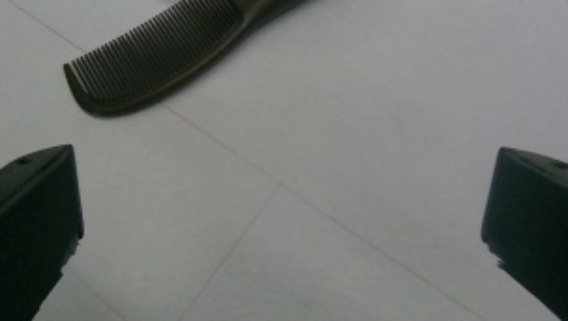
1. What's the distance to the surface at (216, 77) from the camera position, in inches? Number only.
8.8
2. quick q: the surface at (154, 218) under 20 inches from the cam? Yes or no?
Yes
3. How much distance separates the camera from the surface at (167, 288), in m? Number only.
0.185
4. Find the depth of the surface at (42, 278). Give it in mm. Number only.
72
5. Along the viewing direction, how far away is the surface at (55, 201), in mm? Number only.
76
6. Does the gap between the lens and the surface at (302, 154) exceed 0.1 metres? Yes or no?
Yes
